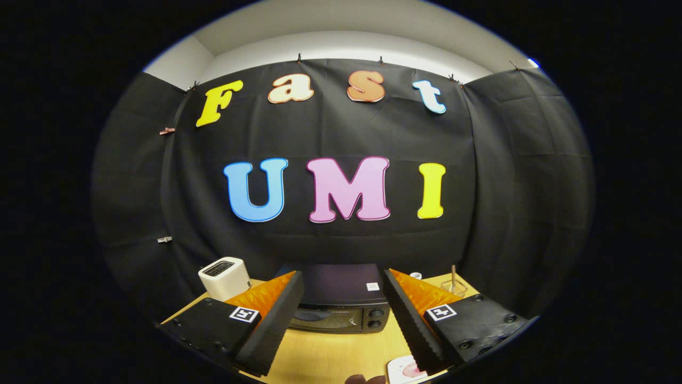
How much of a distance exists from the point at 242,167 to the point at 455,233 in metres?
1.152

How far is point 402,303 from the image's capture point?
0.089 metres

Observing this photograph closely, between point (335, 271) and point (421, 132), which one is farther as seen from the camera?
point (421, 132)

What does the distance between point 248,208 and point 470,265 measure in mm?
1271

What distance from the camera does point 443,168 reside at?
77.8 centimetres

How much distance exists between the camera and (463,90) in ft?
2.586

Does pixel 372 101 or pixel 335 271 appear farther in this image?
pixel 372 101

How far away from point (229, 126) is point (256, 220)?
594 mm

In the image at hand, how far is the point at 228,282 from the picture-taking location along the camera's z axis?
18.18 inches

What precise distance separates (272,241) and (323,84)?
0.936 meters

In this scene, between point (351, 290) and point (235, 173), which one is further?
point (235, 173)

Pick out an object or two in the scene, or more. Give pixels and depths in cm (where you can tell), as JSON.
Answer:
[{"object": "small white plate", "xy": [405, 369]}, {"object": "wooden table", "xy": [331, 360]}, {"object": "white toaster", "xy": [225, 277], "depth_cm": 45.5}, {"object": "toaster oven", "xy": [341, 306], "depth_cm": 32.7}, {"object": "small wire basket", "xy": [454, 288]}]

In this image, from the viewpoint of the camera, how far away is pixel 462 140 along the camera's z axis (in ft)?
2.587

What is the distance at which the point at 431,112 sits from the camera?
0.774 meters

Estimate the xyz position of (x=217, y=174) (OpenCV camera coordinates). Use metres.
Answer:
(-0.653, -0.142, 0.703)

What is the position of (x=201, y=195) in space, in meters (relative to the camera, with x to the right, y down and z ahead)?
(-0.746, -0.021, 0.671)

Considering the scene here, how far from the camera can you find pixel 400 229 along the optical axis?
771 millimetres

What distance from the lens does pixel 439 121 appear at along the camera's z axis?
778mm
